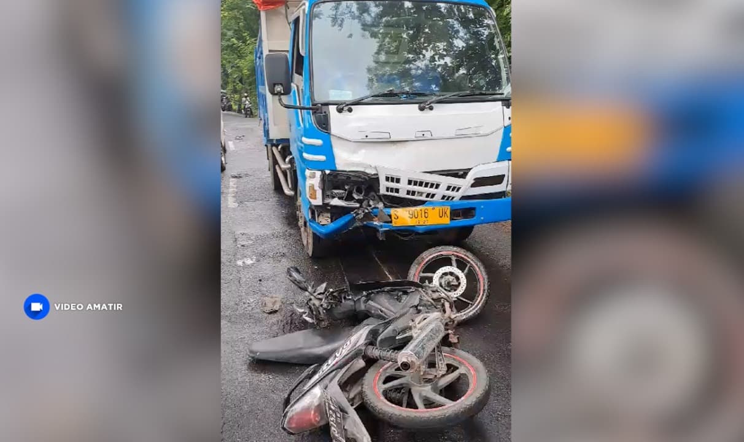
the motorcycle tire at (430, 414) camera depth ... 3.88 m.
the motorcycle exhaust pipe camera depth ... 3.97 m.
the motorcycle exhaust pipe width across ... 0.11 m.
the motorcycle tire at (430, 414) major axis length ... 0.62 m.
